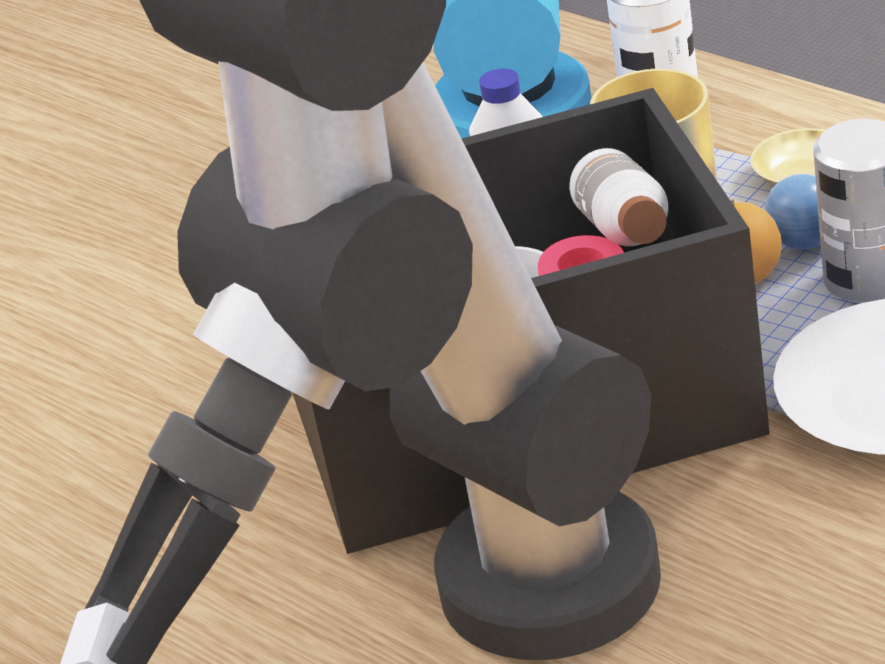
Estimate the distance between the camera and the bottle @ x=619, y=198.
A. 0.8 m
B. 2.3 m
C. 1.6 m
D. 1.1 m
C
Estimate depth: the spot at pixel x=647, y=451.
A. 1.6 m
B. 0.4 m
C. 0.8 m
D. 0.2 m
A
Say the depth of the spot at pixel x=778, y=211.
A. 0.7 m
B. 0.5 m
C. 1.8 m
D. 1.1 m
C
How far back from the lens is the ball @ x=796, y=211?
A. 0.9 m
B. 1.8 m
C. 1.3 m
B
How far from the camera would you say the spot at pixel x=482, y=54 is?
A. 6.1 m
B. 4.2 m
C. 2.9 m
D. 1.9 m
D
